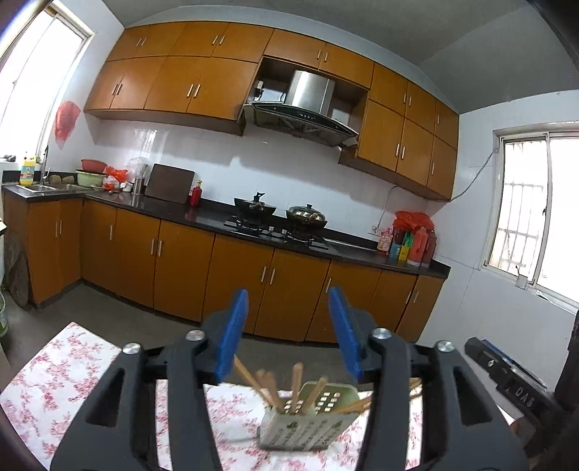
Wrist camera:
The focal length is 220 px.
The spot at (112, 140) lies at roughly 61.7 in from the camera.
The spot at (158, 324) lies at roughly 50.2 in from the camera.
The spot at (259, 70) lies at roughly 53.8 in from the camera.
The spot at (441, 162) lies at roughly 65.3 in from the camera.
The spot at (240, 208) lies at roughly 60.4 in from the camera.
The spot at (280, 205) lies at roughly 74.8 in from the camera.
